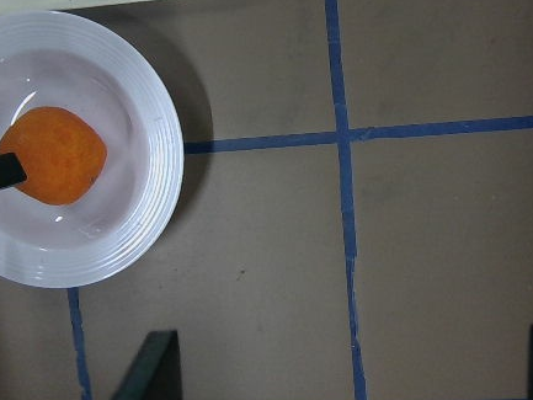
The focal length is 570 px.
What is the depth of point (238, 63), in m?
0.468
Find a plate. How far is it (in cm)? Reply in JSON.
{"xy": [19, 63], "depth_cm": 45.8}
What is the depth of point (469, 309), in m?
0.477
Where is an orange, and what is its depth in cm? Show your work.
Pixel: (57, 147)
Opposite edges: (17, 120), (86, 190)
Apparent size = √((86 - 17)² + (190 - 120)²) = 98 px
Physical size ≈ 7.5 cm
Distance = focal length × physical size / apparent size = 570 × 7.5 / 98 = 43.6 cm
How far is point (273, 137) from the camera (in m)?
0.473
